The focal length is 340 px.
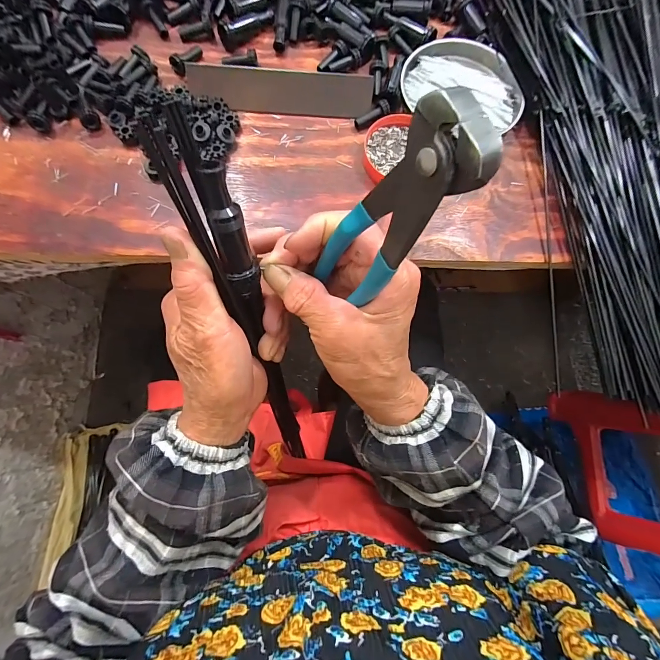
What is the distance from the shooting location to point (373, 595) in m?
0.207

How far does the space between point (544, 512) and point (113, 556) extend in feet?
0.964

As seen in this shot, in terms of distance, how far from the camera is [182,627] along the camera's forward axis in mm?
191

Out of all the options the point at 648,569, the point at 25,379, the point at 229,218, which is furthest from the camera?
the point at 648,569

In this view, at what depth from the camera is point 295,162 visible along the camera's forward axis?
1.161 feet

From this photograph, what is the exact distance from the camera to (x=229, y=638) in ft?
0.593

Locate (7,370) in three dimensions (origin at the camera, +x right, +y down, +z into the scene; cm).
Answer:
(-71.8, 9.0, 75.1)

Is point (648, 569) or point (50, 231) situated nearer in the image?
point (50, 231)

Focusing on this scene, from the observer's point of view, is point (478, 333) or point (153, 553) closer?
point (153, 553)

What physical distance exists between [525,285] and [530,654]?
3.689ft

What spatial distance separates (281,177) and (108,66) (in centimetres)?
21.7

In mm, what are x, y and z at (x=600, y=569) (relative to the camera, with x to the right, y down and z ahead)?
(193, 171, 241)

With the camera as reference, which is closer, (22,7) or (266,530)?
(266,530)

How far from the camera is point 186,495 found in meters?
0.205

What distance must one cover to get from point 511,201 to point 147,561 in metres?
0.440

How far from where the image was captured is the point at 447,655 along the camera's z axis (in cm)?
17.1

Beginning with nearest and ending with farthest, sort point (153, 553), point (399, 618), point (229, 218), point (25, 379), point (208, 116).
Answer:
1. point (229, 218)
2. point (399, 618)
3. point (153, 553)
4. point (208, 116)
5. point (25, 379)

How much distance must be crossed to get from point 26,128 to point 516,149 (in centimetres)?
51.6

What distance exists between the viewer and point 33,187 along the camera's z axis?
330 millimetres

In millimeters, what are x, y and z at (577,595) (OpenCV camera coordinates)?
(149, 159, 203)

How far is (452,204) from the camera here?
0.350 metres

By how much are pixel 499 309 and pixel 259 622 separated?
1150 mm

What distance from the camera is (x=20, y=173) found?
333mm
